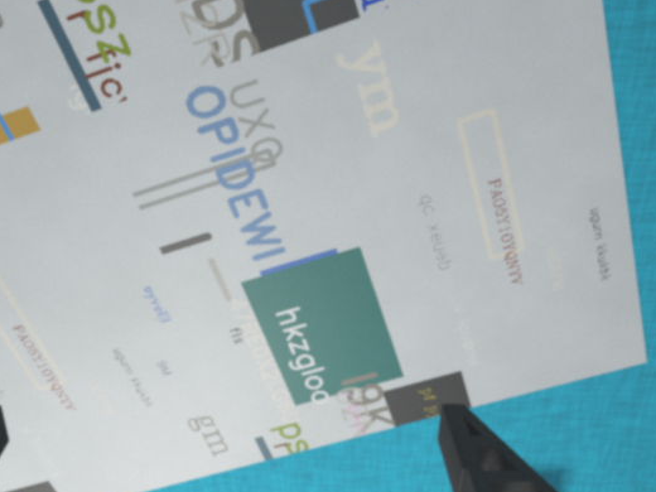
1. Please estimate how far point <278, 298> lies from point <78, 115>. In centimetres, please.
about 9.5 cm
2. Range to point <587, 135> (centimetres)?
about 21.8 cm
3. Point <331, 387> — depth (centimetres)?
about 26.3 cm
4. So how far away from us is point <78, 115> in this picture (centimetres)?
about 20.7 cm
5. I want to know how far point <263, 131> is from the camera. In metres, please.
about 0.212 m
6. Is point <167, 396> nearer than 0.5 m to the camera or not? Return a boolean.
true
